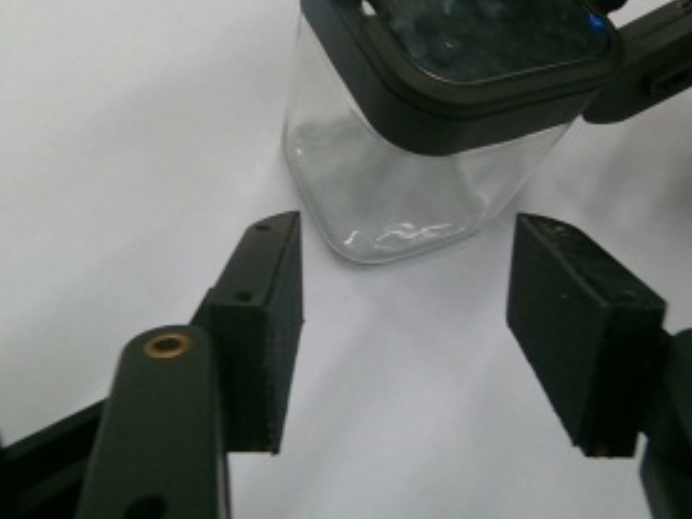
- Camera distance of point (333, 271)?
- 0.190 metres
- I'd like to know the distance between point (586, 413) and point (333, 271).
- 0.120 metres
- Please report the distance between the lens and point (18, 98).
- 0.199 metres
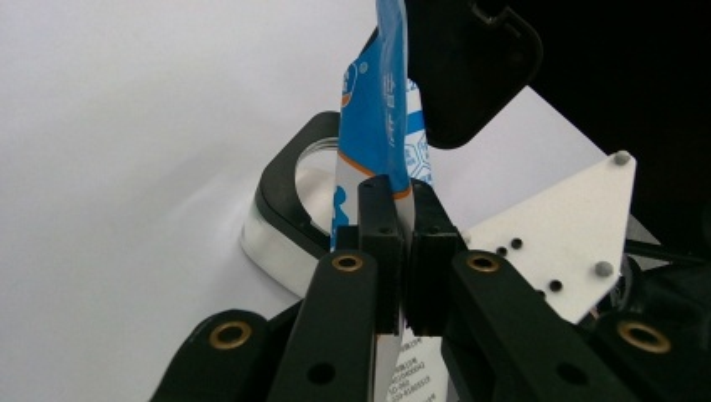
- Camera distance of point (94, 154)?
- 0.217 metres
- I'd like to know the distance between point (510, 200) and point (577, 203).
- 0.210 metres
- Please report the distance between the lens and point (331, 42).
- 0.343 metres
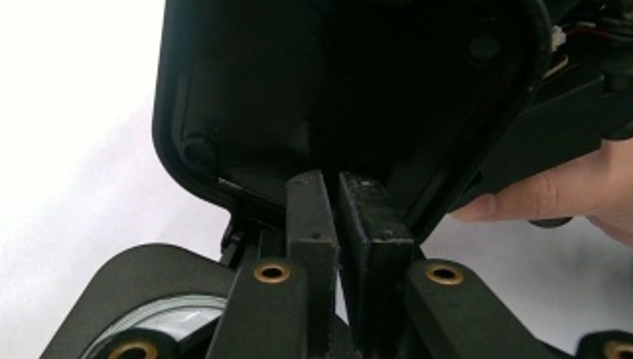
- Camera distance of point (259, 176)?
- 0.099 metres
- I'd like to know the distance between point (247, 75) and point (561, 121).
- 0.095 metres
- Please report the distance between the lens and point (247, 75).
- 0.092 metres
